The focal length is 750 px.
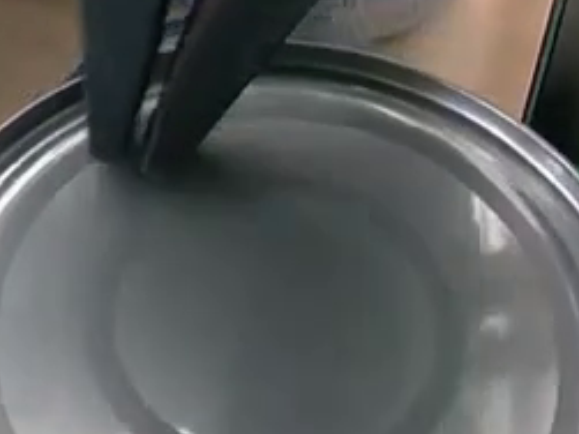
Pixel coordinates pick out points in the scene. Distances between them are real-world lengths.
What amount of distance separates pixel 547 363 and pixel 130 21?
55 millimetres

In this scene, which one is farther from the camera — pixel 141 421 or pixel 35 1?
pixel 35 1

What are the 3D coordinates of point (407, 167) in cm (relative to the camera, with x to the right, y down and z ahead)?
(1.3, -0.6, 8.9)

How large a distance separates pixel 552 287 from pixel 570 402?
0.040 ft

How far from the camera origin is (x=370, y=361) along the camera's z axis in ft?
0.26

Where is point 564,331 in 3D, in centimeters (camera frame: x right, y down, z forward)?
(2.8, 1.2, 8.2)

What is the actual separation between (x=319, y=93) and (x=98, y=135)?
28 mm

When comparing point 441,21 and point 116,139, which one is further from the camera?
point 441,21

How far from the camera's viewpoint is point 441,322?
0.08 m

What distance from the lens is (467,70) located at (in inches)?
7.03

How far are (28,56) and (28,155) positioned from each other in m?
0.09

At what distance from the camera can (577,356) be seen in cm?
8.0

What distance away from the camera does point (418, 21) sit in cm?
17.3

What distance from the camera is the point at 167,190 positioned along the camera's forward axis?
86 millimetres

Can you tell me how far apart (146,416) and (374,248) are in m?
0.03

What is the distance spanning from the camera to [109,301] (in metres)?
0.08

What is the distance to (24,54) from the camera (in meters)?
0.17

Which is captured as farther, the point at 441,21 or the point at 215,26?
the point at 441,21

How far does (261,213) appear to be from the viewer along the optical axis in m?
0.09

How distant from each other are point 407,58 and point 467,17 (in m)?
0.02

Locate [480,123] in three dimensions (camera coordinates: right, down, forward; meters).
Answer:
(0.022, -0.011, 0.090)
